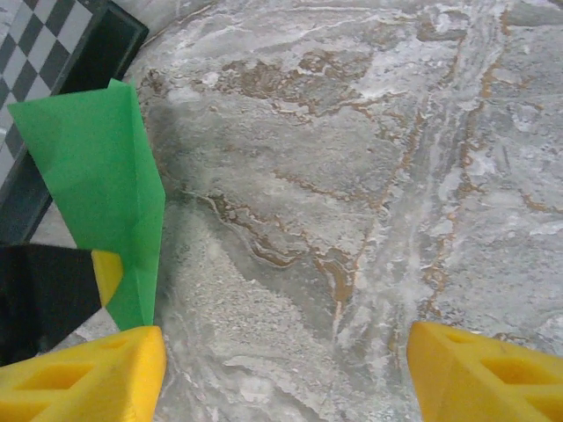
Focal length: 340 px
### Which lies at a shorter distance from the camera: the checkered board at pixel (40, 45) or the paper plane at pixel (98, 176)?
The paper plane

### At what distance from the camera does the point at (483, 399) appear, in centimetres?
Approx. 6cm

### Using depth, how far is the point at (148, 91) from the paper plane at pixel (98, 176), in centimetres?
Approx. 12cm

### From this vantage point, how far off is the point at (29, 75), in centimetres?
Approx. 35cm

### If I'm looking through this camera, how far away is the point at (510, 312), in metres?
Approx. 0.15m

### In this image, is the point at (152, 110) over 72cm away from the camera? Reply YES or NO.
NO

